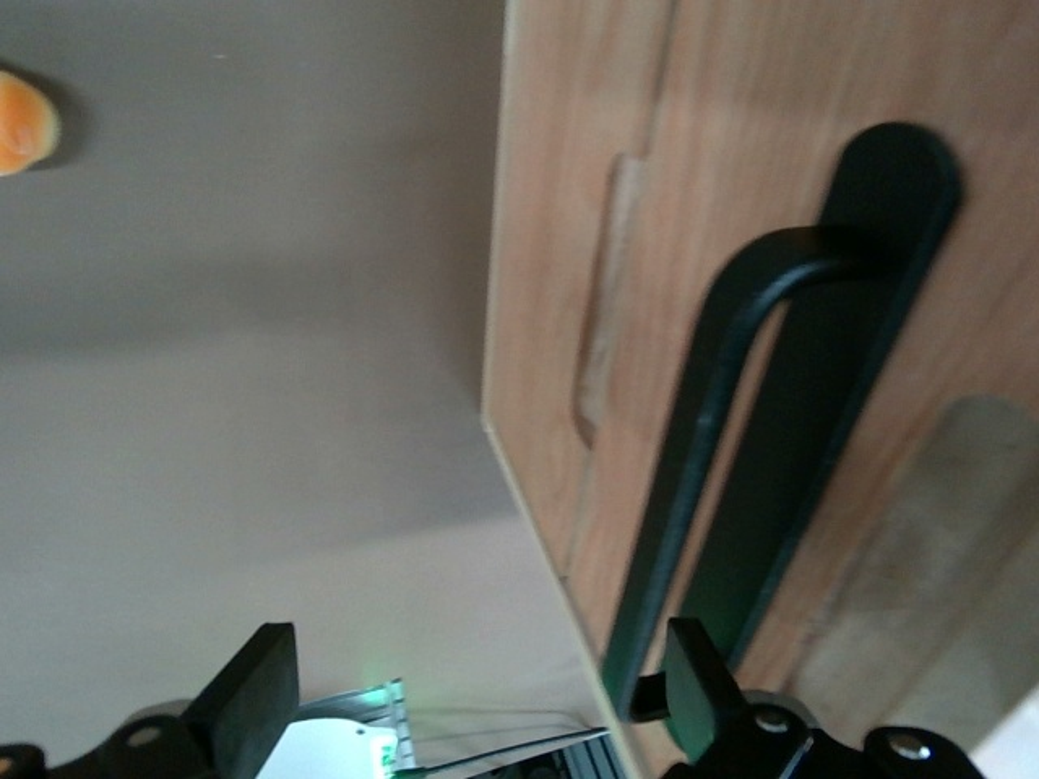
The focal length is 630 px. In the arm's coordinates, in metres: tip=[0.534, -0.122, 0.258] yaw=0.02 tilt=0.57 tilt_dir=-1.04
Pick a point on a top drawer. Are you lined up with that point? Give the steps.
Top drawer: at (729, 195)
Where the gripper would land: (364, 230)
Offset right in the image ≈ 0.089 m
Offset up in the image ≈ 0.080 m
Image right, in the arm's axes = (cos(yaw), sin(yaw)) = (cos(0.02), sin(0.02)) = (1.000, 0.020)
Image up, in the arm's axes = (-sin(yaw), cos(yaw)) = (-0.020, 1.000)
Move = offset right * image right + offset up * image up = 0.089 * (1.000, 0.020) + 0.080 * (-0.020, 1.000) = (0.087, 0.082) m
Target = tip + move = (0.534, -0.122) + (0.087, 0.082) = (0.621, -0.040) m
Length of the move = sqrt(0.087^2 + 0.082^2) = 0.120 m
Lined up (within 0.02 m)? 0.120 >= 0.02, so no
